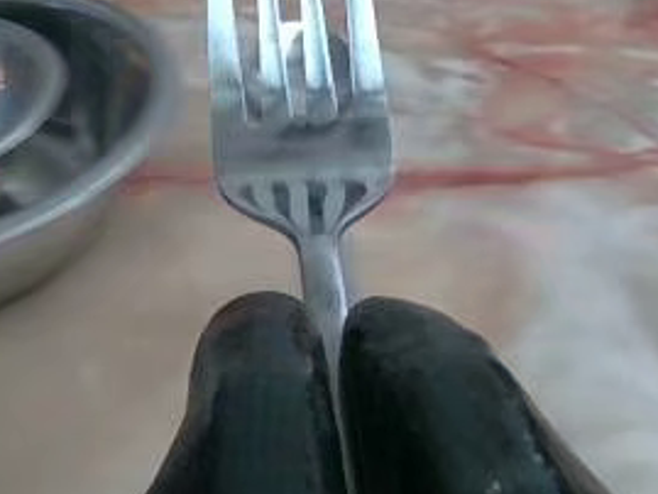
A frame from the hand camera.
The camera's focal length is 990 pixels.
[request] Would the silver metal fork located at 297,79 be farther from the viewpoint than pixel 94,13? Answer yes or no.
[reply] No
